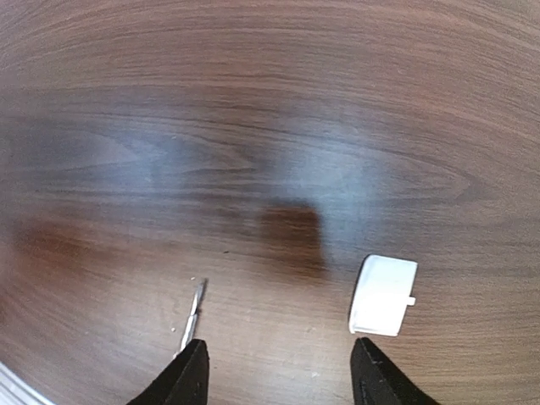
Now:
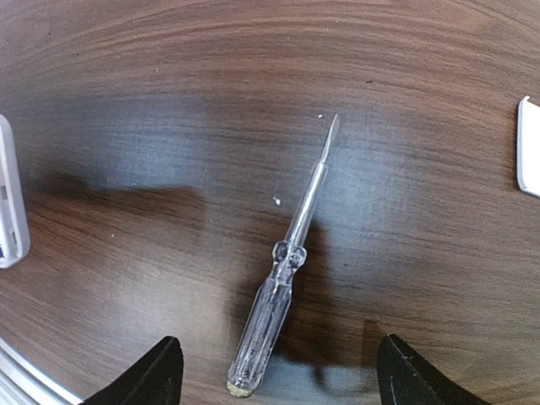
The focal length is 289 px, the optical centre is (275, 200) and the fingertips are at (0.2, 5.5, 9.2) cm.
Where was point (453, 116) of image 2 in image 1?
[293, 277]
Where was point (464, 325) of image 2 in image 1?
out of view
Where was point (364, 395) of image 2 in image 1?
out of view
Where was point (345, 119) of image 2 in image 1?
[208, 282]
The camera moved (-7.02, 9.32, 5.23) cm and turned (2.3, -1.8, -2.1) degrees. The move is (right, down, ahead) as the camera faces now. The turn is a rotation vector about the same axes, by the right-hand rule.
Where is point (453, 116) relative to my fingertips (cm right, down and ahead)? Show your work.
In image 1: (293, 277)
Lens distortion: too large to triangulate
Depth by eye ≈ 11.4 cm
Right of the camera ≈ 8.4 cm
Down from the camera ≈ -4.0 cm
Offset = (right, down, depth) − fingertips = (8.4, -4.0, 11.4) − (0.2, 5.5, 9.2) = (8.2, -9.5, 2.2) cm
Between the fingers? no
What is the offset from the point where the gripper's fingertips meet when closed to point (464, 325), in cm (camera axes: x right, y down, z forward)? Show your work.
In image 1: out of view, so can't triangulate
Depth by eye ≈ 10.6 cm
Right of the camera ≈ 8.9 cm
Down from the camera ≈ 5.9 cm
Offset = (right, down, depth) − fingertips = (8.9, 5.9, 10.6) − (0.2, 5.5, 9.2) = (8.7, 0.4, 1.4) cm
Between the fingers? no
